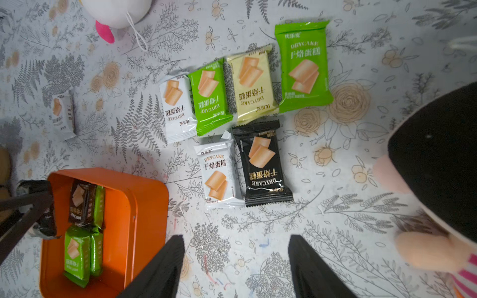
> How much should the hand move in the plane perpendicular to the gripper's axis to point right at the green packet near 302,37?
right by 0.066m / up by 0.106m
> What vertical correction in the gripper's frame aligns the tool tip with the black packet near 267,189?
down by 0.031m
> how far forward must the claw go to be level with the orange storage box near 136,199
about 0.090m
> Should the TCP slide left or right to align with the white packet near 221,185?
left
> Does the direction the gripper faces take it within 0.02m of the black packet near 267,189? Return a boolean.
false
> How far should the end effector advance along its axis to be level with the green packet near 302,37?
about 0.137m
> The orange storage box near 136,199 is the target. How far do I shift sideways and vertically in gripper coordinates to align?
left by 0.120m / down by 0.051m
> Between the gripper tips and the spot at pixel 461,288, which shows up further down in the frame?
the spot at pixel 461,288
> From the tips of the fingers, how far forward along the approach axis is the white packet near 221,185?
about 0.099m
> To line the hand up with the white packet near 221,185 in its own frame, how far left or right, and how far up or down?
left by 0.019m / down by 0.039m
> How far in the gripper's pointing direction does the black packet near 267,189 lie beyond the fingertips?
about 0.083m
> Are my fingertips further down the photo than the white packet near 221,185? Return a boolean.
true
